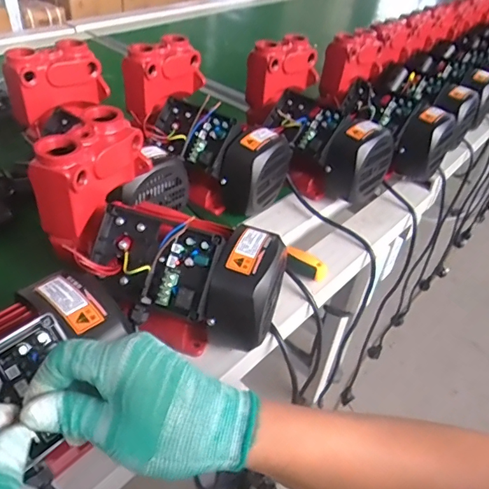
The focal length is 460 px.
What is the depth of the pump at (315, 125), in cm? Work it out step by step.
Edges: (248, 54), (372, 193)
True size ≈ 30.7 cm
Size in the image = sqrt((372 - 248)^2 + (193 - 54)^2) = 186 px
Distance from the camera = focal length * true size / size in the image = 460 * 30.7 / 186 = 75.9 cm
